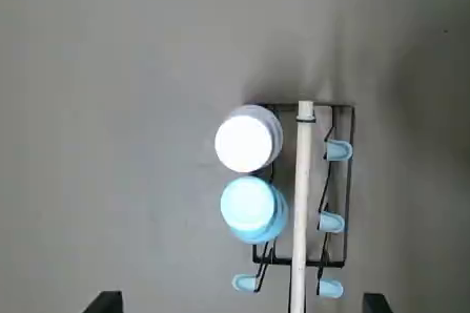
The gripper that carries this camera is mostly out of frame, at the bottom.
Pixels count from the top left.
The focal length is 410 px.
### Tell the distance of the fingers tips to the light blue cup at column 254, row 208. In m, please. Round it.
0.26

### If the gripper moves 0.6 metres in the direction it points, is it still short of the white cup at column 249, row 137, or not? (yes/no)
No.

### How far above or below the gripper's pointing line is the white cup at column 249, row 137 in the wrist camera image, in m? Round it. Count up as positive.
0.05

